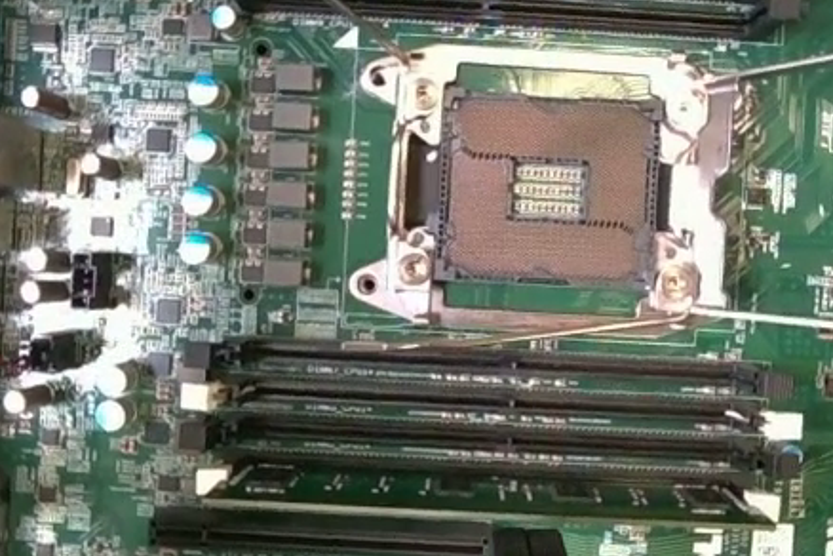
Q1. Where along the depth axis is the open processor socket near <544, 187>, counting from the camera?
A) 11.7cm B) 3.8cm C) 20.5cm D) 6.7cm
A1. C) 20.5cm

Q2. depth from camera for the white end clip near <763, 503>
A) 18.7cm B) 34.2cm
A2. A) 18.7cm

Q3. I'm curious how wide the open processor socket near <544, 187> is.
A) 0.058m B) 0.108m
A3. A) 0.058m

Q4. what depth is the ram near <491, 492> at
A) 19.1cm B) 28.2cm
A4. A) 19.1cm

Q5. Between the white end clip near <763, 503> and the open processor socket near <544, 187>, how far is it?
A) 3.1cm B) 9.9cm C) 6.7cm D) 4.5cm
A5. B) 9.9cm

